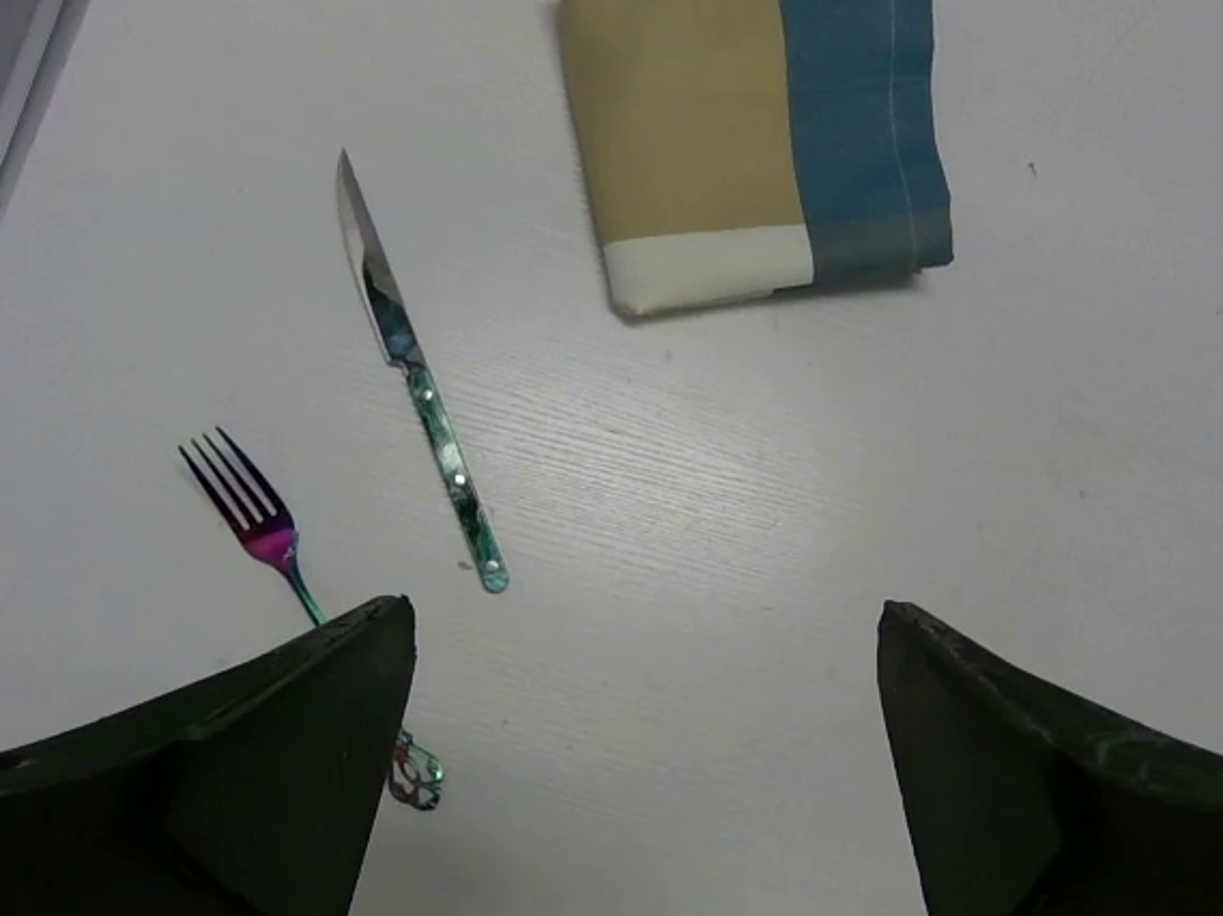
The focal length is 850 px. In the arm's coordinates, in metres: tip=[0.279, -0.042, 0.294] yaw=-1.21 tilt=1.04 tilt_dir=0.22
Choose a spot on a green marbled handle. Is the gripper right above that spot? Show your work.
Green marbled handle: pixel (426, 398)
Where the gripper would land: (527, 635)
Error right in the image ≈ -0.055 m
Error up in the image ≈ 0.116 m
Image right, in the arm's axes = (cos(yaw), sin(yaw)) = (cos(-1.21), sin(-1.21)) = (0.353, -0.936)
Image up, in the arm's axes = (-sin(yaw), cos(yaw)) = (0.936, 0.353)
Move = error right × image right + error up × image up = -0.055 × (0.353, -0.936) + 0.116 × (0.936, 0.353) = (0.089, 0.092) m
Target = tip + move = (0.279, -0.042) + (0.089, 0.092) = (0.368, 0.050) m
Length of the move = √(0.089² + 0.092²) = 0.128 m
Lined up (within 0.02 m)? 0.128 ≥ 0.02, so no
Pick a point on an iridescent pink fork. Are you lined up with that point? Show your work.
Iridescent pink fork: pixel (246, 499)
Where the gripper would land: (527, 635)
Error right in the image ≈ -0.137 m
Error up in the image ≈ 0.062 m
Image right, in the arm's axes = (cos(yaw), sin(yaw)) = (cos(-1.21), sin(-1.21)) = (0.353, -0.936)
Image up, in the arm's axes = (-sin(yaw), cos(yaw)) = (0.936, 0.353)
Move = error right × image right + error up × image up = -0.137 × (0.353, -0.936) + 0.062 × (0.936, 0.353) = (0.010, 0.150) m
Target = tip + move = (0.279, -0.042) + (0.010, 0.150) = (0.289, 0.108) m
Length of the move = √(0.010² + 0.150²) = 0.150 m
Lined up (within 0.02 m)? 0.150 ≥ 0.02, so no
